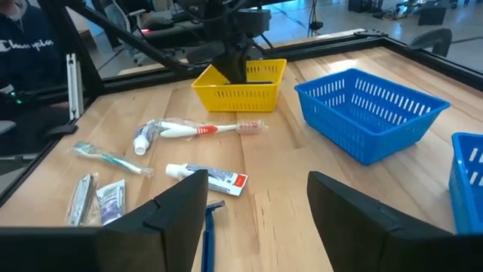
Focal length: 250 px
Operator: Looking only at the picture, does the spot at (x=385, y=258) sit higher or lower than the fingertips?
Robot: lower
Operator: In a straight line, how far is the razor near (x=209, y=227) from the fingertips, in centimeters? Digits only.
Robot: 16.3
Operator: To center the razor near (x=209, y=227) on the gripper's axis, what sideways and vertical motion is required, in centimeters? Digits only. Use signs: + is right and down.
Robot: (-4.2, 11.8)
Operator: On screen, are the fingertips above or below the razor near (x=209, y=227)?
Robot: above
